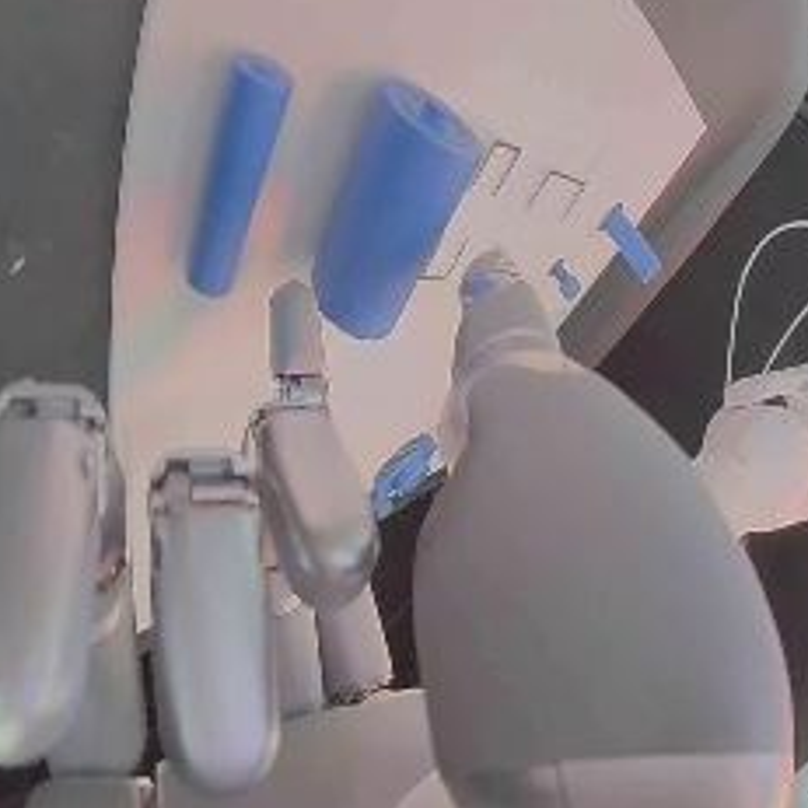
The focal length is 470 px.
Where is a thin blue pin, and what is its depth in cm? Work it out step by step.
Location: (236, 173)
Edge pixels: (203, 291), (266, 62)
Apparent size = sqrt((266 - 203)**2 + (291 - 62)**2) = 238 px
Physical size ~ 4.9 cm
Depth = focal length * physical size / apparent size = 470 * 4.9 / 238 = 9.7 cm
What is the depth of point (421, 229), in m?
0.126
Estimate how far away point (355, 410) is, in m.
0.269
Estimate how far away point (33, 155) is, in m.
0.079
